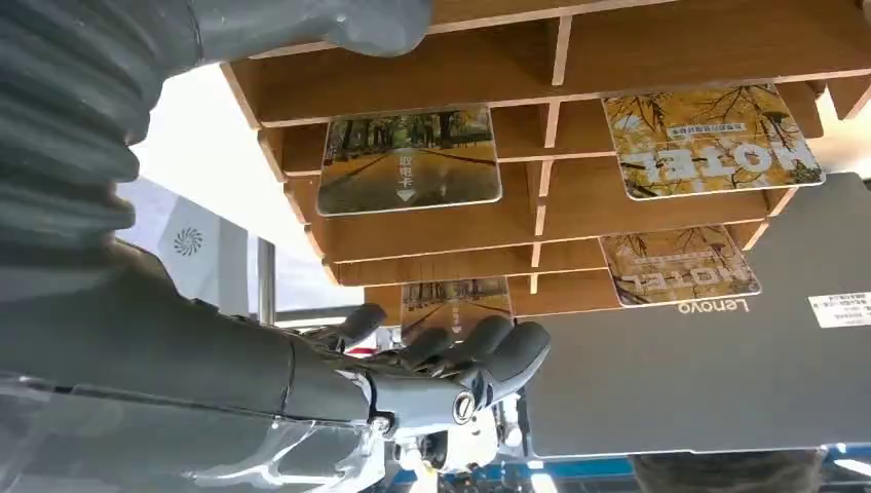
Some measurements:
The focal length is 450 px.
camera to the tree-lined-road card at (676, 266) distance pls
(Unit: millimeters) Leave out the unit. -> 189
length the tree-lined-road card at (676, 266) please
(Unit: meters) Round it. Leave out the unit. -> 0.05
